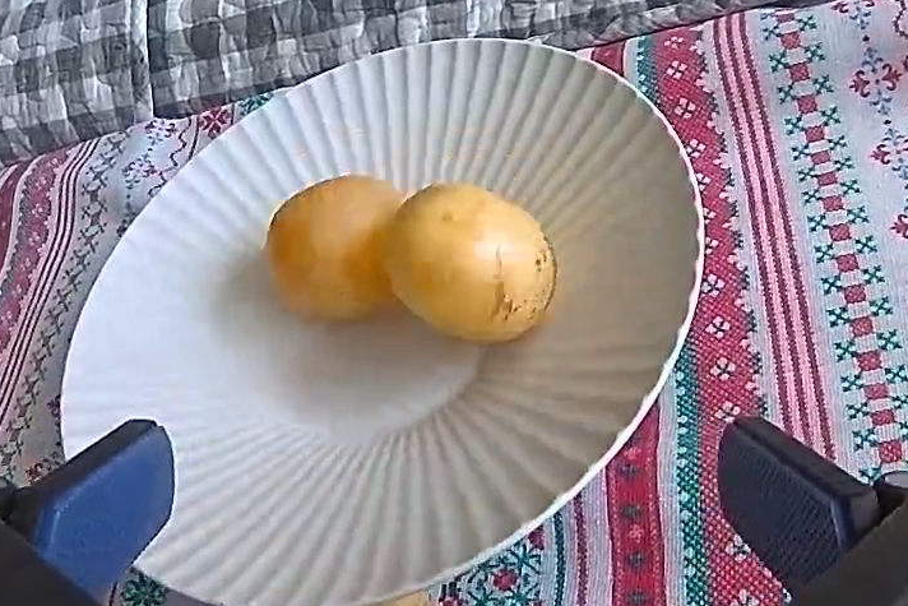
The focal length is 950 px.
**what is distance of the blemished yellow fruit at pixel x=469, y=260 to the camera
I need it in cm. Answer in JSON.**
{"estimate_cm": 27.0}

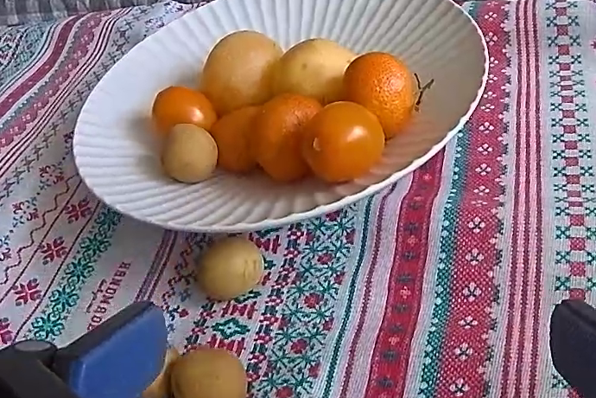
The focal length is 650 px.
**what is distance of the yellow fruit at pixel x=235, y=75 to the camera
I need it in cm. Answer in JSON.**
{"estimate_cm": 31.7}

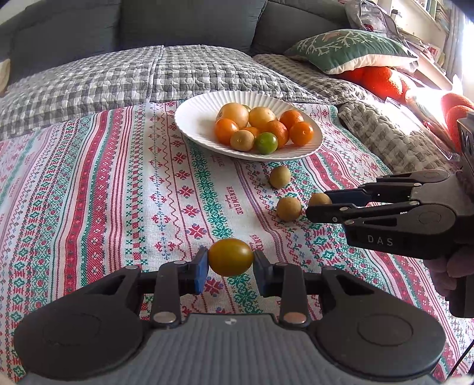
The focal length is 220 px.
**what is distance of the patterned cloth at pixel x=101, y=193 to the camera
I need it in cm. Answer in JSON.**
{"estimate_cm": 21.2}

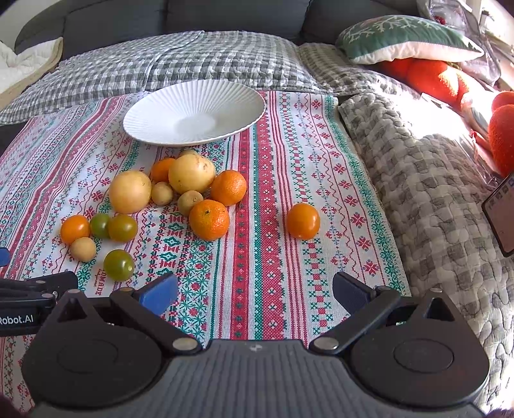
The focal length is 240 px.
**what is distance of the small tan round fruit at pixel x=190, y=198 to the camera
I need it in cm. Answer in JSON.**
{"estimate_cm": 22.8}

